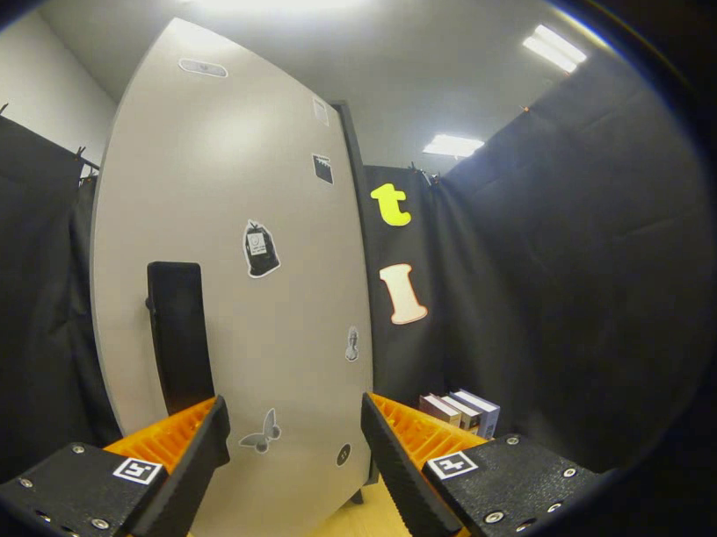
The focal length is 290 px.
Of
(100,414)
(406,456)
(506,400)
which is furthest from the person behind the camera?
(506,400)

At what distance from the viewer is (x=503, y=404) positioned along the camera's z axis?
33.7 centimetres

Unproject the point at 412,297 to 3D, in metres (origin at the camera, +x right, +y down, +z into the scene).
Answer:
(0.089, 0.053, 0.448)

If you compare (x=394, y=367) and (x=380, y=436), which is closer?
(x=380, y=436)

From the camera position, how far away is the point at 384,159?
1.168 metres

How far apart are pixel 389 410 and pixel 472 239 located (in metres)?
0.384

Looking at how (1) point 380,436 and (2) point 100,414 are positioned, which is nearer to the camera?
(1) point 380,436

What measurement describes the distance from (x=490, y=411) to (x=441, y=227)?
0.375m

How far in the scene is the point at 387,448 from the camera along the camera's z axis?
0.092 m

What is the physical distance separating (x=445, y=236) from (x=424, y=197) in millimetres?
108

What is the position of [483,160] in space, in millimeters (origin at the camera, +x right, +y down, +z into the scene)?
(209, -189, 386)

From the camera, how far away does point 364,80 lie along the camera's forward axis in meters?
0.648

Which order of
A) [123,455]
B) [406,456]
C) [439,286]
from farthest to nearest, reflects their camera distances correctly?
[439,286] → [406,456] → [123,455]

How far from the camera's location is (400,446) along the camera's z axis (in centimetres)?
8.7

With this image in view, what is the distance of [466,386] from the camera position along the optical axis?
39.3 cm

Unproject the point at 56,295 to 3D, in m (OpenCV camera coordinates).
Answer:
(-0.355, 0.036, 0.187)

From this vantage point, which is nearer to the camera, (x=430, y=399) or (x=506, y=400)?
(x=430, y=399)

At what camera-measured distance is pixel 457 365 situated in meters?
0.412

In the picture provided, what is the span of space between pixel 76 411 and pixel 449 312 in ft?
1.901

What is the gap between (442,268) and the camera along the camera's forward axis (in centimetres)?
46.9

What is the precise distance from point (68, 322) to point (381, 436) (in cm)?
37.0

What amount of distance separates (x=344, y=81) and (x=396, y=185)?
0.453 m

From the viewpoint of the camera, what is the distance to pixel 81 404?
0.595 ft
